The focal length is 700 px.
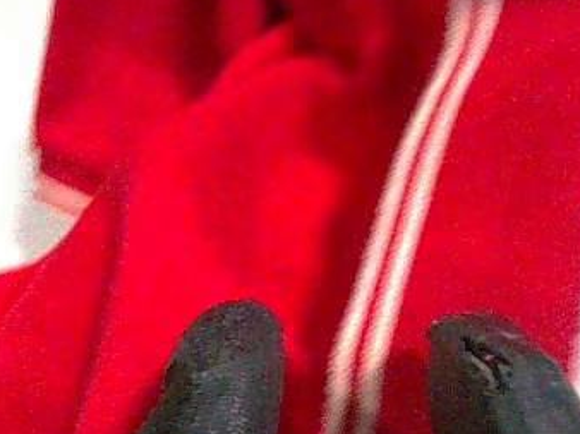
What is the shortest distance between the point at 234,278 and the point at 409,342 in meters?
0.04

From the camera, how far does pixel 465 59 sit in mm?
125

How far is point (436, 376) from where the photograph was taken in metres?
0.09

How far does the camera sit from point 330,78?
0.526ft

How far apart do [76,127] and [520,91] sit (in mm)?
173

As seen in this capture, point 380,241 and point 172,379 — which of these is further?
point 380,241

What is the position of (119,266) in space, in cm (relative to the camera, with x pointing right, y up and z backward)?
(-3.2, -1.0, -13.0)

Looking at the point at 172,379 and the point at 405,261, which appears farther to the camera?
the point at 405,261

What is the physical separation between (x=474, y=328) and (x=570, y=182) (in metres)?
0.04

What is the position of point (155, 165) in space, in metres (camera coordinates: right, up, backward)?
(-0.029, 0.010, -0.150)

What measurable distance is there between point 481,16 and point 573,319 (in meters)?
0.06

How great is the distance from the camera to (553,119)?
0.387ft

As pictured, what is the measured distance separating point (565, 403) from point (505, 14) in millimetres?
79

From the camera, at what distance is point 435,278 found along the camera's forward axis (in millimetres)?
110

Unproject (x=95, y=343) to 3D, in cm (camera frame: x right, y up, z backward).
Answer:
(-3.6, -2.4, -12.8)

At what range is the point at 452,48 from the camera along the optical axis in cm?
12.8

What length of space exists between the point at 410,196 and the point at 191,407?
0.202 feet

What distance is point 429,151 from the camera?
120 millimetres

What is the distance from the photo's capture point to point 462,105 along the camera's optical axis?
0.12m

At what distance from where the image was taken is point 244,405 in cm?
7.0
